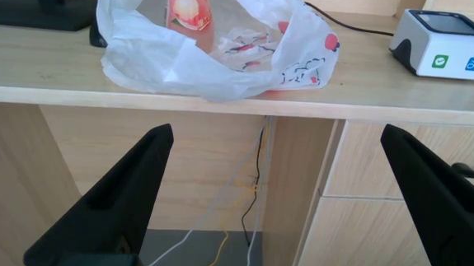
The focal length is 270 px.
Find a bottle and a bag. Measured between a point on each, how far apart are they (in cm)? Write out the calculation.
Bottle: pixel (189, 13), depth ≈ 34.4 cm
Bag: pixel (251, 50), depth ≈ 41.2 cm
Gap across the image ≈ 8.4 cm
Depth gap = 41.2 − 34.4 = 6.8 cm
Total distance = √(gap across the image² + depth gap²) = √(8.4² + 6.8²) = 10.8 cm
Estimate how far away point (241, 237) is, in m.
1.150
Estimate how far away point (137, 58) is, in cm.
20.2
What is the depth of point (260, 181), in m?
0.995
